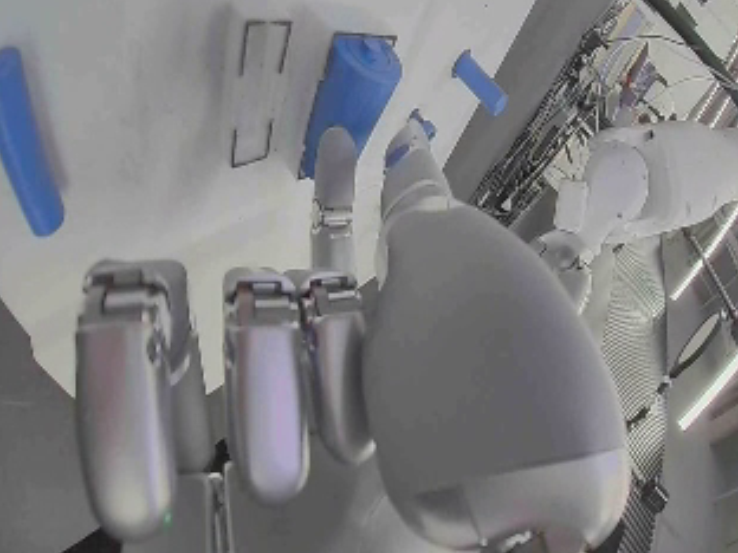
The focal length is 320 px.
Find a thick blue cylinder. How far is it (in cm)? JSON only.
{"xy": [363, 74], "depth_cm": 12.4}
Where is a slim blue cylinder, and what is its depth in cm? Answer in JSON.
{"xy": [469, 69], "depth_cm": 21.3}
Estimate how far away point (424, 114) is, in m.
0.242
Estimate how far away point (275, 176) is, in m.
0.172
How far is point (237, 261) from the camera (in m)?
0.194
